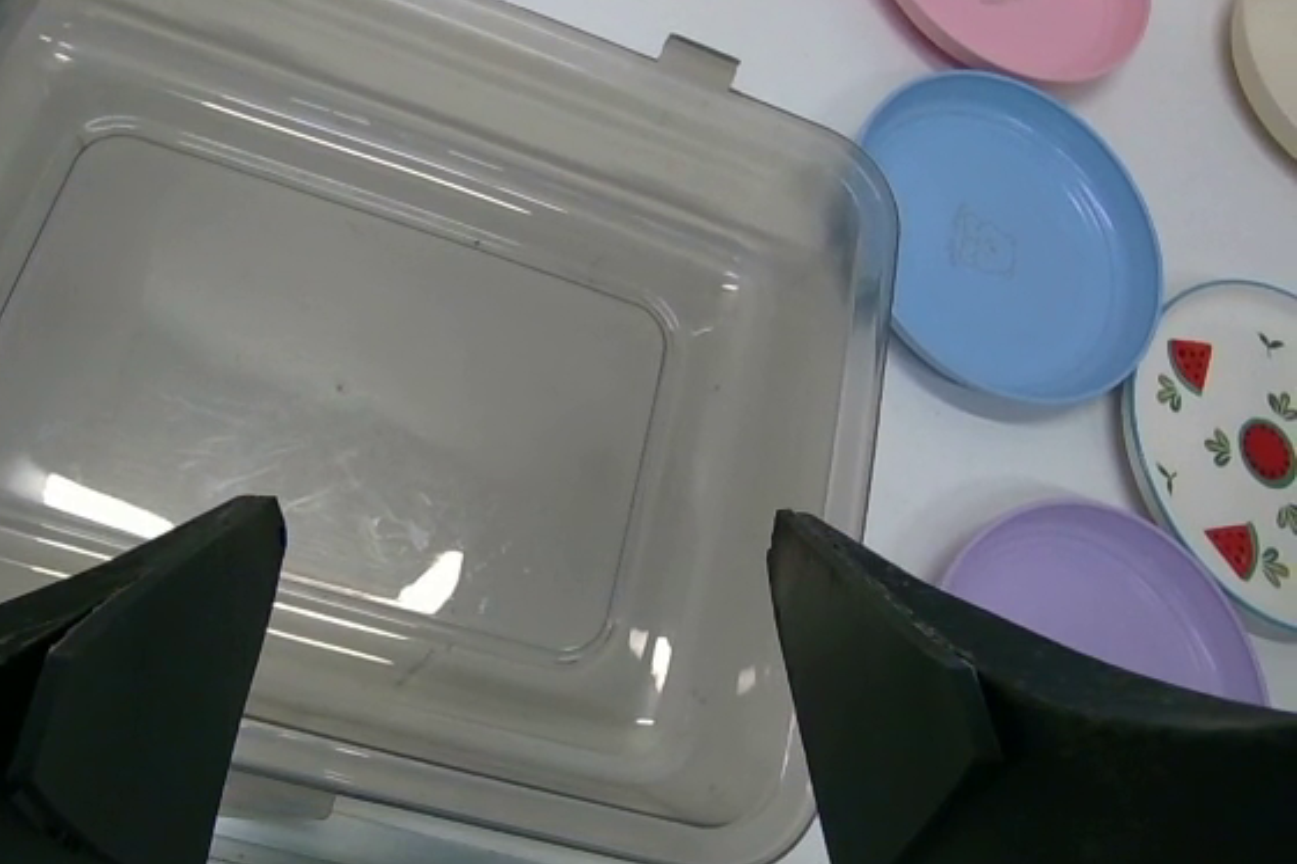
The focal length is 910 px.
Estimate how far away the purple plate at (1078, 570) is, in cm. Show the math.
Real size ≈ 15.3 cm
Edge pixels: (983, 532), (1246, 642)
Size in the image = √((1246 - 983)² + (642 - 532)²) = 285 px
Depth = focal length × real size / size in the image = 910 × 15.3 / 285 = 48.9 cm
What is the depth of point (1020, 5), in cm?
57.5
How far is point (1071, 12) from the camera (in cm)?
58.4
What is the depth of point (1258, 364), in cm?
54.1
